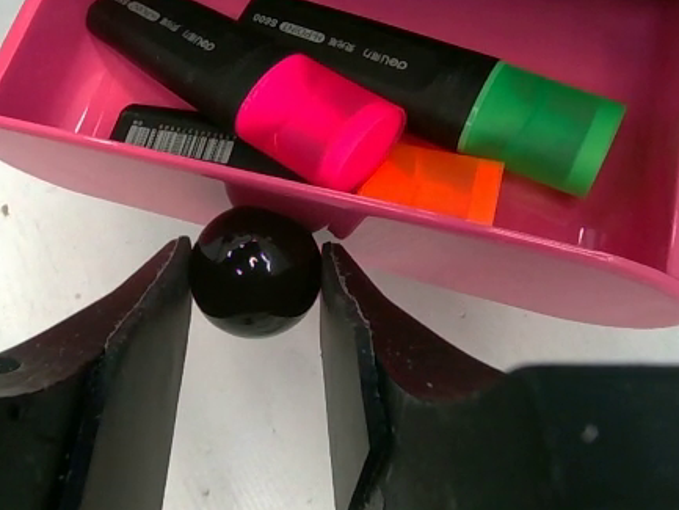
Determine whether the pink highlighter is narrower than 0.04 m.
yep
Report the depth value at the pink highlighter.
0.136 m or so.
